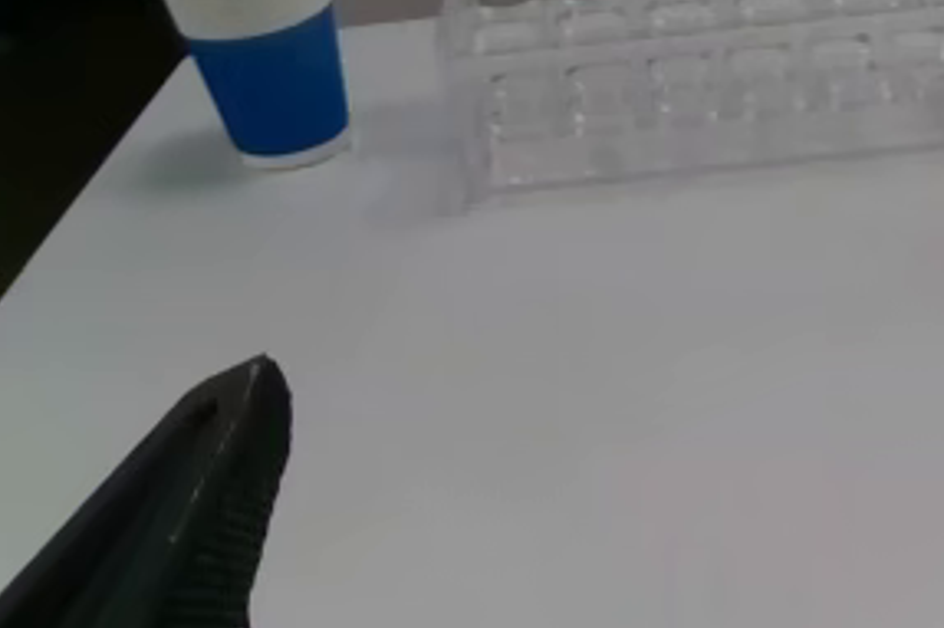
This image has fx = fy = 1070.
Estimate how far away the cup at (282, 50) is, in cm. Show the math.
Actual size ≈ 6.3 cm
Edge pixels: (195, 62), (336, 44)
Size in the image = √((336 − 195)² + (62 − 44)²) = 142 px
Distance = focal length × actual size ÷ size in the image = 1070 × 6.3 ÷ 142 = 47.5 cm
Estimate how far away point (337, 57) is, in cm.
50.4
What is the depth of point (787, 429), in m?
0.339
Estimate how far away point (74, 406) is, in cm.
39.1
